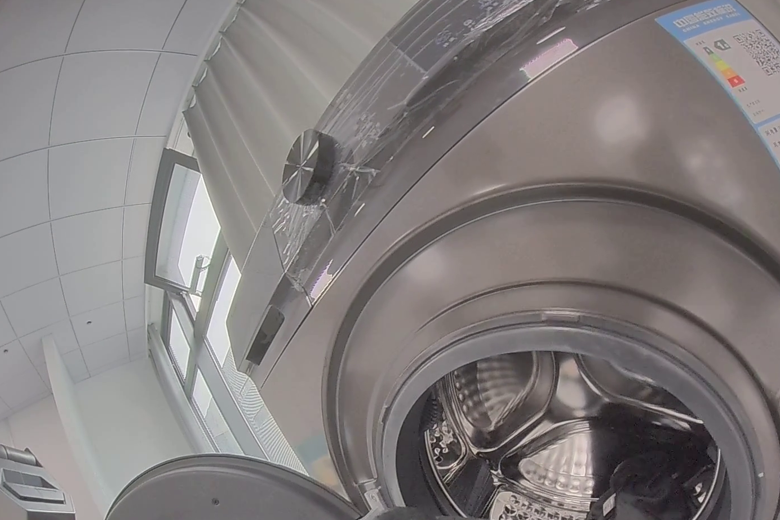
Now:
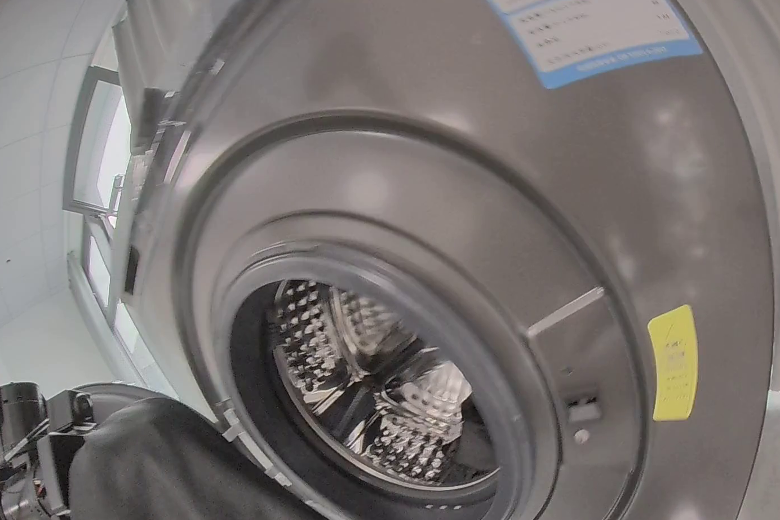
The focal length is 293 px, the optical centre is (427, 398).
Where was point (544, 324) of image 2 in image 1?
out of view
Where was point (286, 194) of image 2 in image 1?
[533, 257]
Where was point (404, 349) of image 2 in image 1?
[528, 426]
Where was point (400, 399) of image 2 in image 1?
[518, 476]
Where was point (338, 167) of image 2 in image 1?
[611, 236]
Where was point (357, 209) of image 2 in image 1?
[628, 280]
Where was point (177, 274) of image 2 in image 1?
[339, 341]
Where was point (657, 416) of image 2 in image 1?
out of view
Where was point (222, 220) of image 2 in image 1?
[425, 282]
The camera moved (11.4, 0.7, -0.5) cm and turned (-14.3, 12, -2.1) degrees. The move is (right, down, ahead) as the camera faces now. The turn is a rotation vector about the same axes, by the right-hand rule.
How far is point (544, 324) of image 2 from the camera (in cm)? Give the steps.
Same point in image 1: out of view, so can't triangulate
Depth by eye ≈ 12.8 cm
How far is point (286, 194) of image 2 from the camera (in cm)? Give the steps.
Same point in image 1: (533, 257)
Lens distortion: too large to triangulate
Depth by eye ≈ 13.8 cm
